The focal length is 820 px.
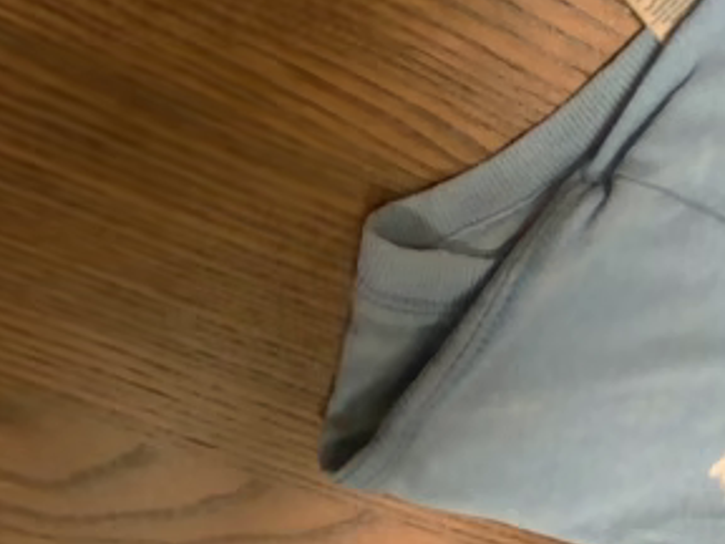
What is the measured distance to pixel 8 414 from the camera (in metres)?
0.228

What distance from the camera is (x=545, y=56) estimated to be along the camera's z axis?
189mm

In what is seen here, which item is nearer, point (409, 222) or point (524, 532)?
point (409, 222)

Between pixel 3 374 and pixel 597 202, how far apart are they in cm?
15.5

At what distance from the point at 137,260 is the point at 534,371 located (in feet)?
0.334

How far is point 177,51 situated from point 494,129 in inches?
2.87

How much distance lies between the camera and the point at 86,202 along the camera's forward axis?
0.210 meters

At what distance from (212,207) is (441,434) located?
0.264ft

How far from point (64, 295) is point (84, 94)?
0.162 ft

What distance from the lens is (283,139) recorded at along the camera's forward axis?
0.660 feet

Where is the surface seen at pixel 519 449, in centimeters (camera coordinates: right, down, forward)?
(4.2, 4.8, 21.5)

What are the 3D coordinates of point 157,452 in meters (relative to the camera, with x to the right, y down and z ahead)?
(-0.053, 0.048, 0.229)

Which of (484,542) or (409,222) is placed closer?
(409,222)

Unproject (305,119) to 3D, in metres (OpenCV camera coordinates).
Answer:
(-0.012, -0.035, 0.199)

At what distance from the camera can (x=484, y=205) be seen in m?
0.200

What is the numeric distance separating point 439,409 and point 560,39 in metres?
0.096

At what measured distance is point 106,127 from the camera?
20.4cm

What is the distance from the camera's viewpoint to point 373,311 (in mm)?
210

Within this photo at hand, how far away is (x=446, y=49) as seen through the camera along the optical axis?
191mm

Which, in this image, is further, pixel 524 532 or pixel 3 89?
pixel 524 532

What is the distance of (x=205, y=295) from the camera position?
21.4 centimetres
